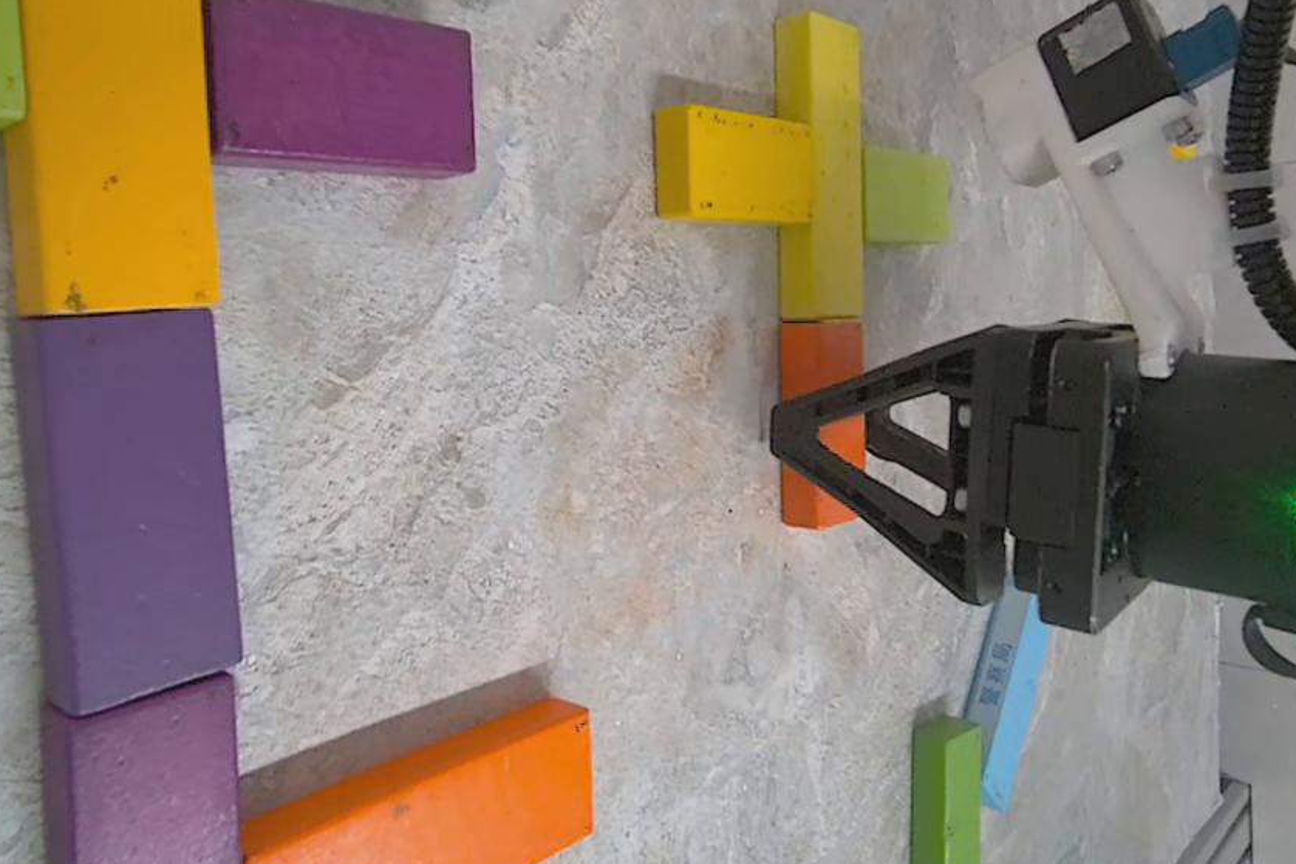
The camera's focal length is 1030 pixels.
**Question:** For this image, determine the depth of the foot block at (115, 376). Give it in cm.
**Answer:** 16.8 cm from the camera.

